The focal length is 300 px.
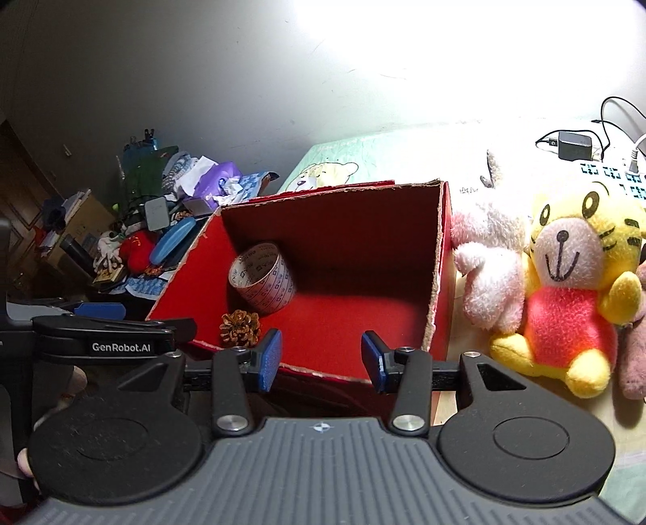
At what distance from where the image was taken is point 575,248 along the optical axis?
16.2 centimetres

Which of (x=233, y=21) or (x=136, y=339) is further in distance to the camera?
(x=233, y=21)

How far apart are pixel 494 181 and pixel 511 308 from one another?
0.12m

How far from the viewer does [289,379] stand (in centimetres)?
21.0

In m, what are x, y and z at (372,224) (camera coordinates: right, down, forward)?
(0.054, -0.040, 0.329)

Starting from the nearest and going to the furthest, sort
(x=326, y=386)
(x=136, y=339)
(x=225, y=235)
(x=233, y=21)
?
(x=136, y=339), (x=326, y=386), (x=225, y=235), (x=233, y=21)

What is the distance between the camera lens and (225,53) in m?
0.60

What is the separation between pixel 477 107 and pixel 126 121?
1.17 meters

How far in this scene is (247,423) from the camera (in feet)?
0.18

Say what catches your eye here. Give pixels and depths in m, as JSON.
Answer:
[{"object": "yellow plush tiger", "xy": [573, 291], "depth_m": 0.163}, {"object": "red box", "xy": [438, 283], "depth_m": 0.191}, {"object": "pink plush", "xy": [489, 263], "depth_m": 0.218}]

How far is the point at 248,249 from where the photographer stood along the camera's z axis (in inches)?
16.92

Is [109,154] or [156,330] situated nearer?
[156,330]

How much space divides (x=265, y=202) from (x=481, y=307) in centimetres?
26.6

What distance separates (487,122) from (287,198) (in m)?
0.49

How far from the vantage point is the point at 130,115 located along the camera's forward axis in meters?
0.86

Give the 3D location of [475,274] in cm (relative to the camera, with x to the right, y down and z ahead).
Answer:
(12.3, 1.1, 22.2)

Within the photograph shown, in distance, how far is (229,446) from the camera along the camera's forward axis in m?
0.05

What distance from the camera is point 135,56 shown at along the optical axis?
65.0 cm
